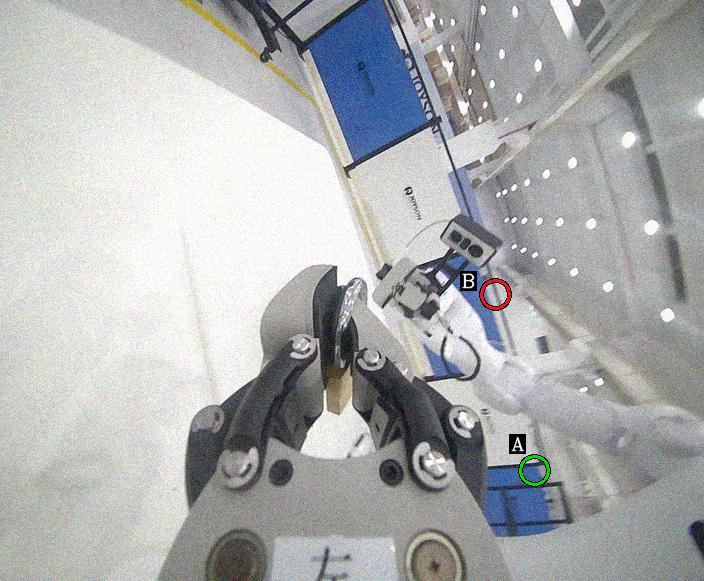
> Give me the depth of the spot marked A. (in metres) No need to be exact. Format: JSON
{"result_m": 3.3}
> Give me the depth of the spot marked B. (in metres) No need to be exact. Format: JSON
{"result_m": 3.0}
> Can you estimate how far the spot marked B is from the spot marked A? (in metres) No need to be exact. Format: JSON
{"result_m": 2.5}
